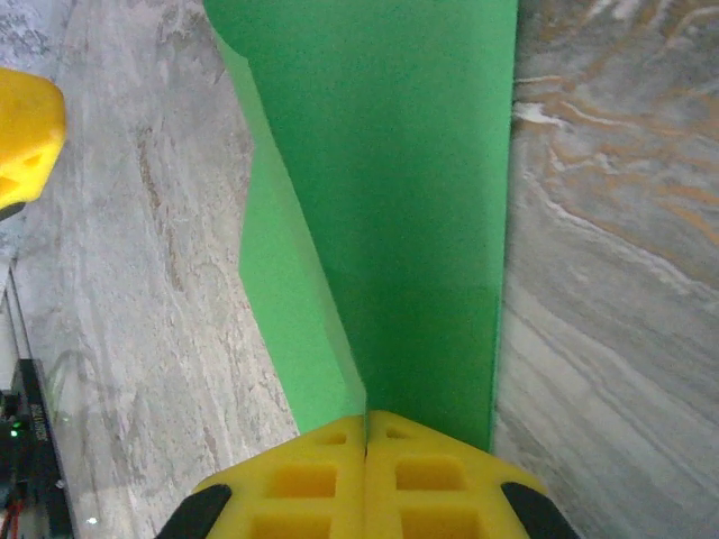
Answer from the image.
How far does the camera sit from the spot at pixel (654,118)? about 7.0 cm
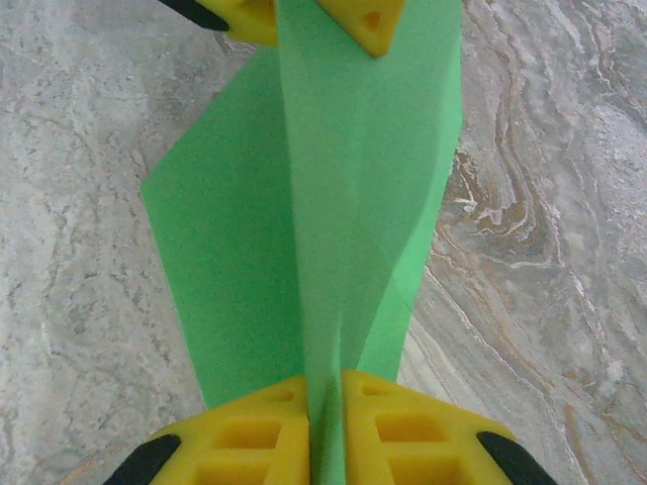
How far does the camera sit from the spot at pixel (165,158)? about 13.3 cm
